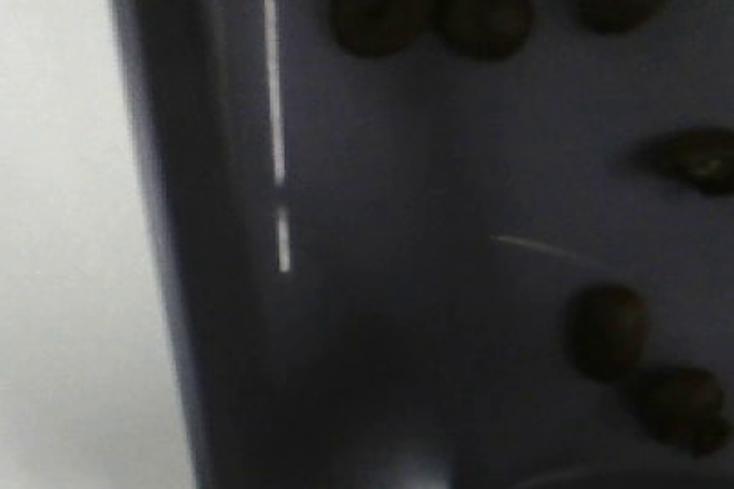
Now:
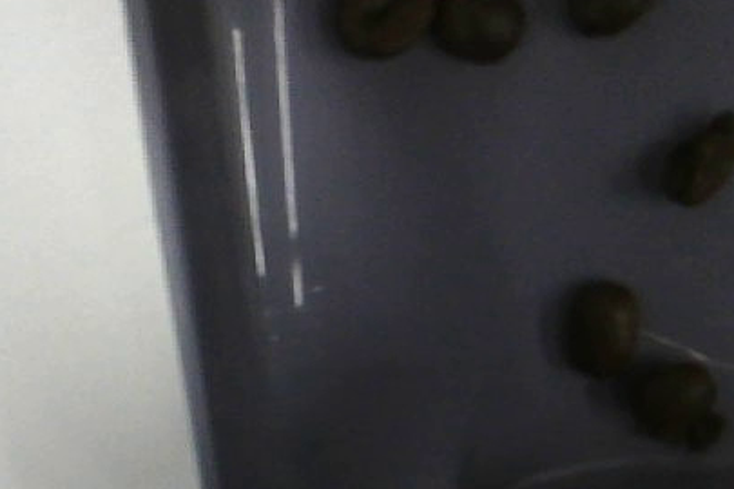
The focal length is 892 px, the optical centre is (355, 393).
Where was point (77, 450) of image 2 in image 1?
[71, 404]
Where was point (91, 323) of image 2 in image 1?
[62, 272]
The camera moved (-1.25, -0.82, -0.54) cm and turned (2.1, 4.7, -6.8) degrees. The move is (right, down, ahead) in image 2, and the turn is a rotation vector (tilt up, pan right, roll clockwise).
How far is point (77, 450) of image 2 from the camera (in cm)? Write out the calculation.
Match in image 1: (71, 404)
Lens distortion: small
With the camera's turn undone = (71, 404) rotated by (-2.1, -4.7, 6.8) degrees = (-13, 398)
Parallax in x = -13 − 77 = -90 px
Pixels from centre = -13 − 355 = -368 px
Depth = (focal length × move right − pixels from centre × move ahead) ÷ parallax = (892 × (-1.25) − (-368) × (-0.54)) ÷ (-90) = (-1115 − 198.72) ÷ (-90) = -1313.72 ÷ (-90) = 14.6 cm
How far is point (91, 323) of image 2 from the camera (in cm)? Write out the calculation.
Match in image 1: (62, 272)
Lens distortion: small
With the camera's turn undone = (62, 272) rotated by (-2.1, -4.7, 6.8) degrees = (-4, 263)
Parallax in x = -4 − 91 = -95 px
Pixels from centre = -4 − 355 = -359 px
Depth = (focal length × move right − pixels from centre × move ahead) ÷ parallax = (892 × (-1.25) − (-359) × (-0.54)) ÷ (-95) = (-1115 − 193.86) ÷ (-95) = -1308.86 ÷ (-95) = 13.8 cm
